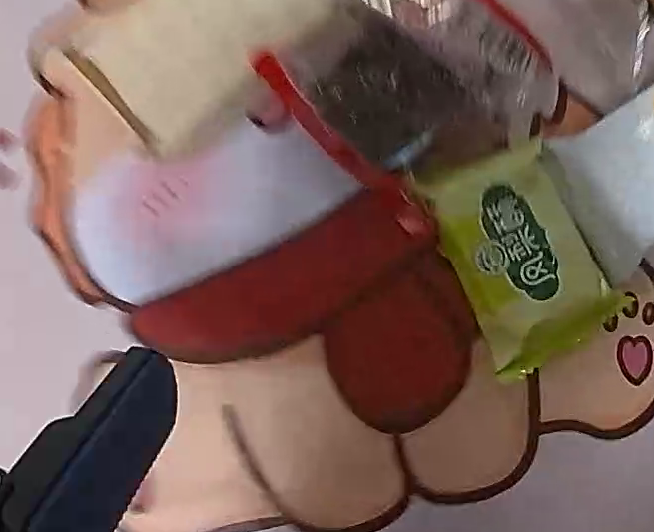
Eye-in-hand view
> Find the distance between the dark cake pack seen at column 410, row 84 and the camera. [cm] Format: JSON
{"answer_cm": 18}
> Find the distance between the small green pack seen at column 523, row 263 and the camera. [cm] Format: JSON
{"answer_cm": 17}
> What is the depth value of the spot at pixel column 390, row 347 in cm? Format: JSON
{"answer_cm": 19}
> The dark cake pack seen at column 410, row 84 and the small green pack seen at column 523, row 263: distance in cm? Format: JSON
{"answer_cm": 6}
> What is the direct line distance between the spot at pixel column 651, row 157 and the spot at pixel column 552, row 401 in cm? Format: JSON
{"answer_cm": 8}
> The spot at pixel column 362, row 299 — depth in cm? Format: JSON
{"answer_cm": 19}
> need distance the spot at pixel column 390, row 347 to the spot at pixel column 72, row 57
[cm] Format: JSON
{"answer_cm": 14}
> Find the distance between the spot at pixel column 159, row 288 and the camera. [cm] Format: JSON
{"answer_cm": 19}
